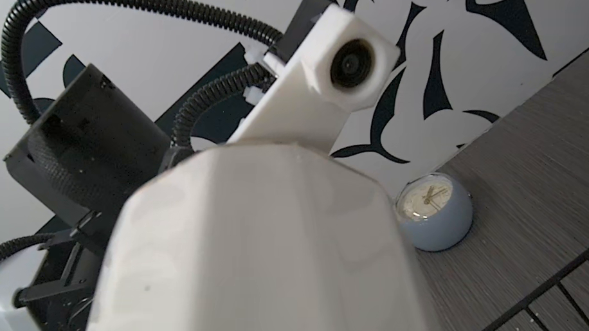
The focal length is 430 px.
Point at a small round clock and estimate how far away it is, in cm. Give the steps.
Location: (434, 211)
Edge pixels: (426, 174), (445, 250)
Apparent span = sqrt((445 - 426)**2 + (250 - 174)**2) = 78 px
Actual span ~ 8.9 cm
Distance = focal length * actual span / apparent span = 430 * 8.9 / 78 = 49.1 cm
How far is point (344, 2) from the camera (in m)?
0.554
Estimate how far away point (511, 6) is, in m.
0.587
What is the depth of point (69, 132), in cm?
21.5
